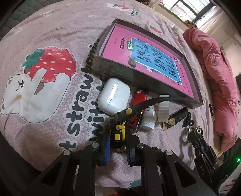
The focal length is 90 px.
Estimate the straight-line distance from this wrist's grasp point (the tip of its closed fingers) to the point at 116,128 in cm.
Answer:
3.8

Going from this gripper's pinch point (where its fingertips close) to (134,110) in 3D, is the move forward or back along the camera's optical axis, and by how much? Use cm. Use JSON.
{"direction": "back", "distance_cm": 3.5}

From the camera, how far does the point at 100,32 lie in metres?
0.186

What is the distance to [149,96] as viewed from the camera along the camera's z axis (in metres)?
0.172

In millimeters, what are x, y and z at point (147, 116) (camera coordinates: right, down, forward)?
(45, 22, 143)

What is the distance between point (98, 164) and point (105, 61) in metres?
0.123

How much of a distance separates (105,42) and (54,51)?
10.7 centimetres

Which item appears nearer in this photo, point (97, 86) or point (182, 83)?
point (97, 86)

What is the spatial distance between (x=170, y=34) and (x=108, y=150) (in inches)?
26.83

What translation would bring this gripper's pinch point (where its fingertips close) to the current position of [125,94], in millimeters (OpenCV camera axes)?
(10, -48, 13)

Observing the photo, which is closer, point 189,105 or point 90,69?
point 90,69

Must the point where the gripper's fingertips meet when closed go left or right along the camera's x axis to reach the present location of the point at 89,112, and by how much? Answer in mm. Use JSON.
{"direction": "left", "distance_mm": 40}

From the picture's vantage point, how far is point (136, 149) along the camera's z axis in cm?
7.1

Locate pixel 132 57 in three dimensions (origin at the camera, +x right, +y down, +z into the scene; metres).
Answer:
(0.030, -0.100, 0.185)

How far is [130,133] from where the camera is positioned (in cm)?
9.5

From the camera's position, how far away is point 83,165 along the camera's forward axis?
50mm

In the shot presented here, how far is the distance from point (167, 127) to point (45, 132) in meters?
0.209

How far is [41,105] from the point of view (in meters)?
0.097

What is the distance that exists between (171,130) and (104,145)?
163mm

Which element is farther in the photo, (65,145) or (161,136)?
(161,136)

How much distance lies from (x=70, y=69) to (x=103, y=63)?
2.23 inches

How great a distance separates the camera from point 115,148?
0.100 metres

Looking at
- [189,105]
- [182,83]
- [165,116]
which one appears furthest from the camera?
[182,83]

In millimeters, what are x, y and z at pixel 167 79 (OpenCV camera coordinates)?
(121, -58, 202)

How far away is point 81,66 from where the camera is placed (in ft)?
0.452

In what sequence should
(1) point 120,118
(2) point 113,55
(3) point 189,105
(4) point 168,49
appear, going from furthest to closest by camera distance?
(4) point 168,49
(3) point 189,105
(2) point 113,55
(1) point 120,118

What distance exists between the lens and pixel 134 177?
0.119m
